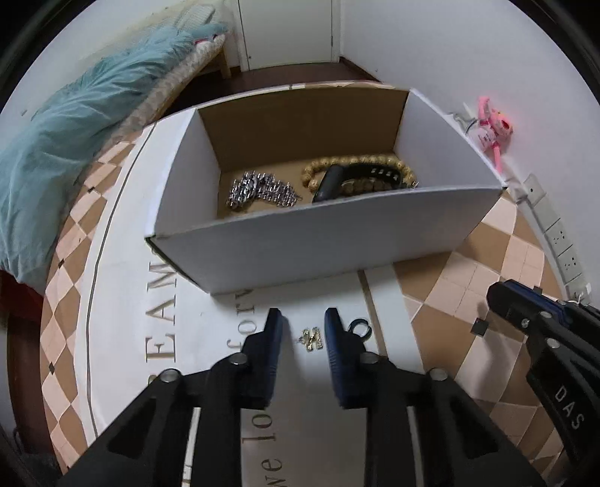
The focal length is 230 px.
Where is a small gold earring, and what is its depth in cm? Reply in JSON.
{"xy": [311, 339], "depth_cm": 12.5}
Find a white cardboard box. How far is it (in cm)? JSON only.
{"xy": [330, 240], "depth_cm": 10.3}
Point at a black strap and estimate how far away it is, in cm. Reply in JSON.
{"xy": [338, 180], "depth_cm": 13.5}
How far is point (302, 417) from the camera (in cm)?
10.3
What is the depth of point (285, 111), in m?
0.152
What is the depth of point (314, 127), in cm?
16.9
